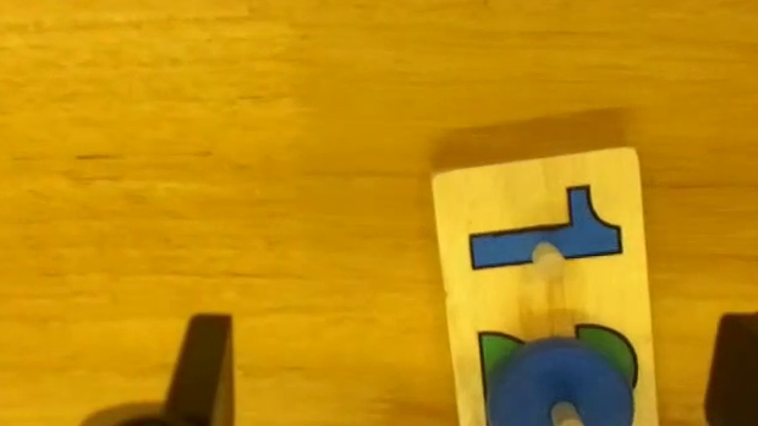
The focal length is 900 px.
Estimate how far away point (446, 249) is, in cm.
25.1
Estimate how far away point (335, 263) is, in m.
0.257
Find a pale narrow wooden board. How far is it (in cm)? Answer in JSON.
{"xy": [510, 304], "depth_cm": 25.2}
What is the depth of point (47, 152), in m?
0.259
